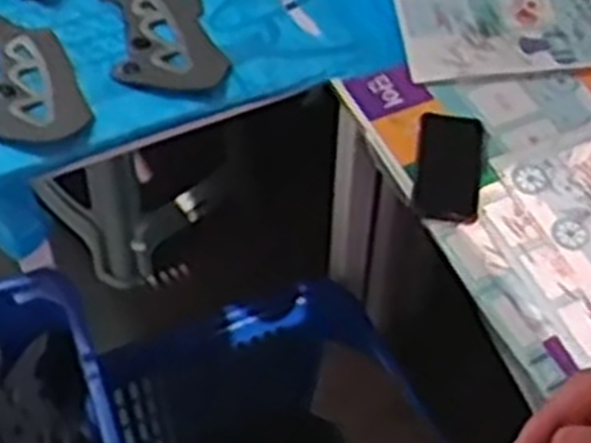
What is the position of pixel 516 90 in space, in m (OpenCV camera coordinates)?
(0.273, -0.162, 1.315)

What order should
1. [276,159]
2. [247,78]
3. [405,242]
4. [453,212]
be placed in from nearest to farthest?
[453,212] → [247,78] → [405,242] → [276,159]

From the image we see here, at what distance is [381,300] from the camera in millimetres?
1622

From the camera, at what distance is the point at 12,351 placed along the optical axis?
135.7 centimetres

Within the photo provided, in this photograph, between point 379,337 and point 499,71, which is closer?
point 499,71

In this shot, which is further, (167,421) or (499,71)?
(167,421)

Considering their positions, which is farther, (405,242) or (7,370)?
(405,242)

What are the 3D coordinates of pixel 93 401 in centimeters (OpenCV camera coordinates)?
(-23.9, 21.3, 127.2)

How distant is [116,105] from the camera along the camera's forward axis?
1247mm

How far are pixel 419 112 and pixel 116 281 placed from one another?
968 millimetres

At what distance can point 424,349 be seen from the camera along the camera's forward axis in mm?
1657

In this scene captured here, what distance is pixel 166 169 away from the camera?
2135 millimetres

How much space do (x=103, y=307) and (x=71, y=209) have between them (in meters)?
0.229

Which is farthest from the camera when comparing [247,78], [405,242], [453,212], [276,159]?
[276,159]

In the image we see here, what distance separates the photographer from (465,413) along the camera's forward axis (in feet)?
5.548

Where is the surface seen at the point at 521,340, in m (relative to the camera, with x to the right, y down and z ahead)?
(0.234, 0.124, 1.105)

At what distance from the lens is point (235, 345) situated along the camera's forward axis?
1.596m

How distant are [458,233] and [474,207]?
5.3cm

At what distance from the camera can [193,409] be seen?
5.389 ft

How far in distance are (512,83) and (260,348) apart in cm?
56.2

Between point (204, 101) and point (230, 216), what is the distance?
0.731 m

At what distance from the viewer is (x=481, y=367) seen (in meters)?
1.649

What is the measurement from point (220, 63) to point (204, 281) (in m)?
0.805
